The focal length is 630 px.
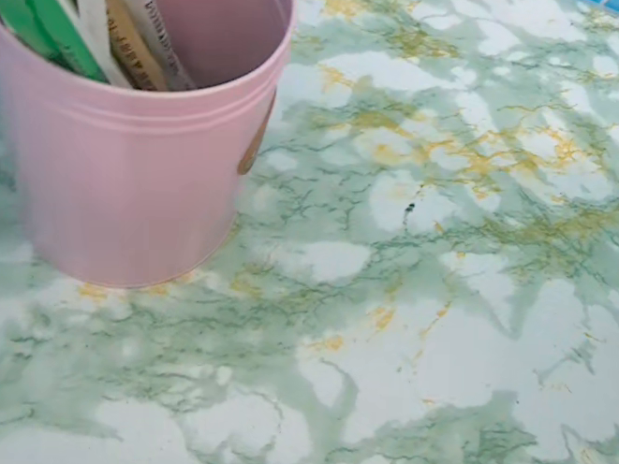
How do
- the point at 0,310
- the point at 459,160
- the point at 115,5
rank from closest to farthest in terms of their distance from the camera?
1. the point at 115,5
2. the point at 0,310
3. the point at 459,160

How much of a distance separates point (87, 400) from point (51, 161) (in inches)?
4.62

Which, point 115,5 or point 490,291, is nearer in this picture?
point 115,5

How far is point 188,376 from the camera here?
0.34m

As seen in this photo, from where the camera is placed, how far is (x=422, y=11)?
0.48m

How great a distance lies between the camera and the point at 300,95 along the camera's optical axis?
0.42 m

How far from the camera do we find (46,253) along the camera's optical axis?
345 mm

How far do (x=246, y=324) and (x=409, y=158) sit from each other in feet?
0.49

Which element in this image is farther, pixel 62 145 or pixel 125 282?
pixel 125 282

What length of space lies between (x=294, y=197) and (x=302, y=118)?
2.17 inches

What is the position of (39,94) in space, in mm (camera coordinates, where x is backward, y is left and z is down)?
(-227, 84, -44)

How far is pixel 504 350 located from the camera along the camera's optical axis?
38.2 centimetres

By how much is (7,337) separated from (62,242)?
0.155 ft

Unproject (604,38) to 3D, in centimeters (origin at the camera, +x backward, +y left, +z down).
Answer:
(-52.4, -27.3, -16.7)

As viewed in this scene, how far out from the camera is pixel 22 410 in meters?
0.32

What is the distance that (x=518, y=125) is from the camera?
1.497 ft

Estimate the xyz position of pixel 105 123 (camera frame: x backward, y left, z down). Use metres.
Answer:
(-0.228, 0.064, -0.036)

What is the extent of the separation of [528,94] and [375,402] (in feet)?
0.85

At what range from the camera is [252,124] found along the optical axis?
0.864ft

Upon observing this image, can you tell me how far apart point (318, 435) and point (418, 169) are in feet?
0.56

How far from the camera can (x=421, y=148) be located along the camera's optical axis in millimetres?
428

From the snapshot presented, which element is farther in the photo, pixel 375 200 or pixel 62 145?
pixel 375 200

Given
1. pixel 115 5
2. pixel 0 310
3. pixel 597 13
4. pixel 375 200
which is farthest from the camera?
pixel 597 13
